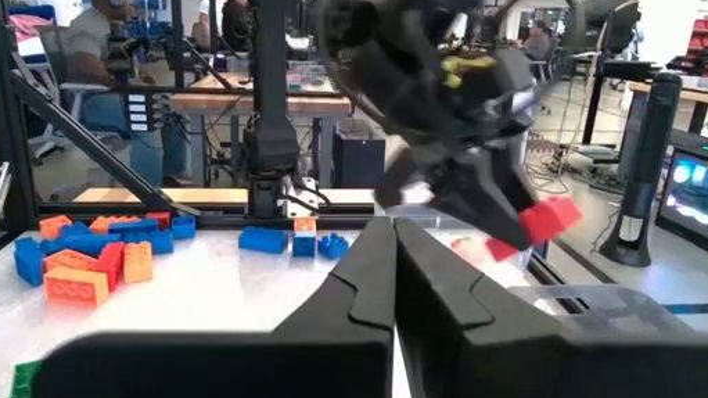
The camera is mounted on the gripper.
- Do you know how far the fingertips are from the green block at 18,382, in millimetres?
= 393
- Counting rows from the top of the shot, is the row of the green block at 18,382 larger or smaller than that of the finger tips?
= larger
